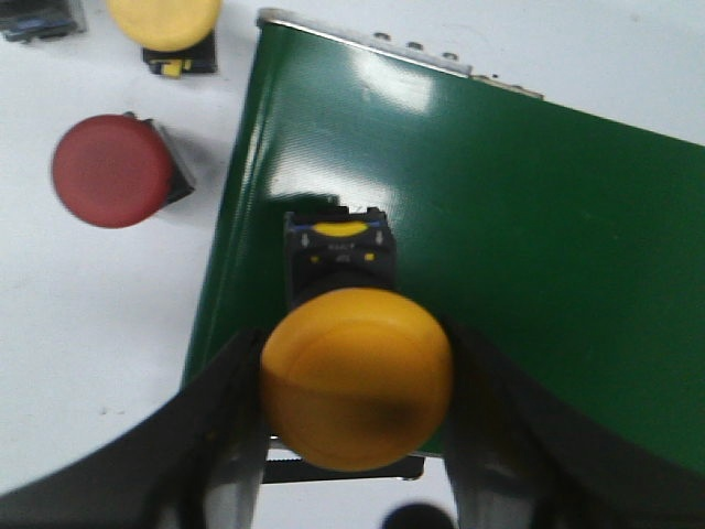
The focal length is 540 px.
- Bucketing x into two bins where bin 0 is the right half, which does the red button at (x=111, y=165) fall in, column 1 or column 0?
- Column 1.
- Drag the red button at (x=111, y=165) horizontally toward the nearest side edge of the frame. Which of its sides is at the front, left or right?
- Left.
